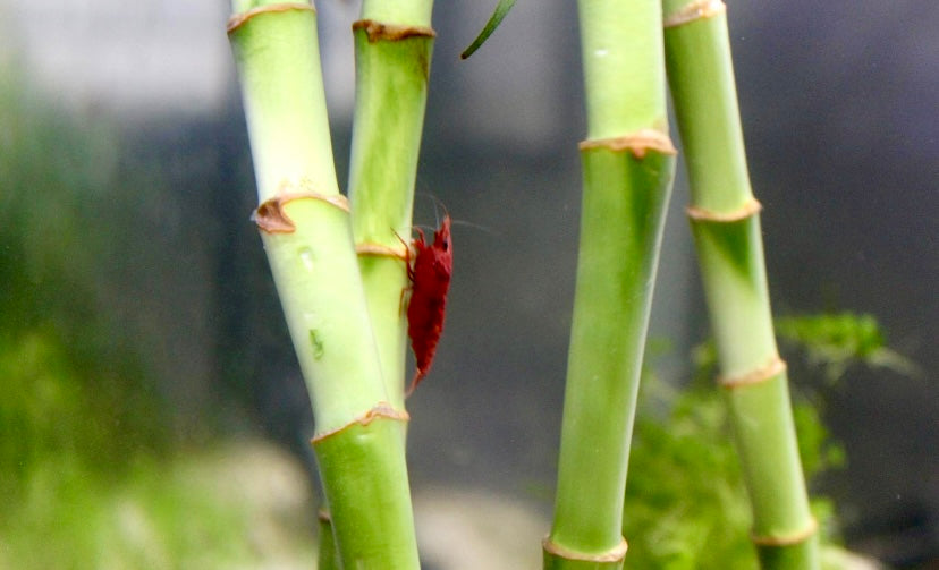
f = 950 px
Input: So how long's the brown ring on stem at pixel column 366, row 419 (cm)?
Output: 1.1 cm
Input: Report the longest visible dimension of the shrimp body at pixel column 428, row 295. (in cm)
Output: 2.5 cm
Input: how long the bamboo stem joint at pixel column 634, row 143 is (cm)?
Output: 1.0 cm
